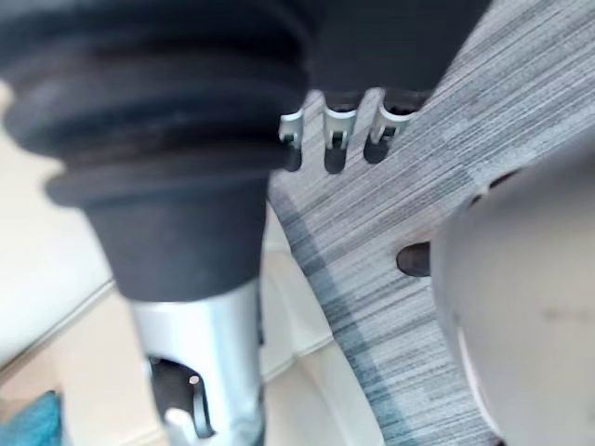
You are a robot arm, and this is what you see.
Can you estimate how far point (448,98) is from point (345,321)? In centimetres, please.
48.1 centimetres
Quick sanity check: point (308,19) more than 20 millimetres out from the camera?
Yes
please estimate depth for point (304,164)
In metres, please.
0.657 metres
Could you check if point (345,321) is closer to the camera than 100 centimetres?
Yes
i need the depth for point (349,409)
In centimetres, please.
44.5 centimetres
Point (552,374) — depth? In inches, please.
3.2 inches
